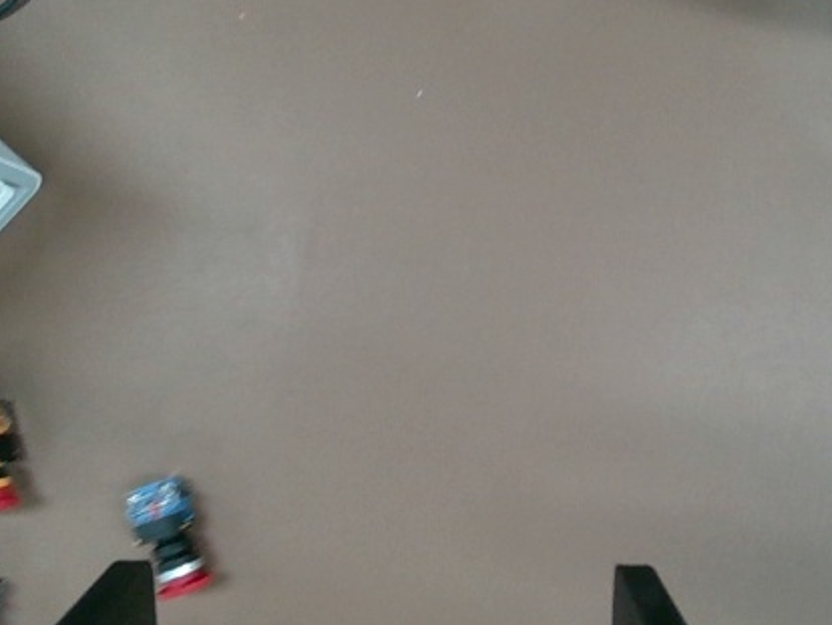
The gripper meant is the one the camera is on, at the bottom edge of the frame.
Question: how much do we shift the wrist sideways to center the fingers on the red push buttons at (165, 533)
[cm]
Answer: left: 17 cm

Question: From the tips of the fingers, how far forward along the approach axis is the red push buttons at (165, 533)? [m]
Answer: 0.35 m

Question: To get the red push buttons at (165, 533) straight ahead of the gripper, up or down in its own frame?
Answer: down

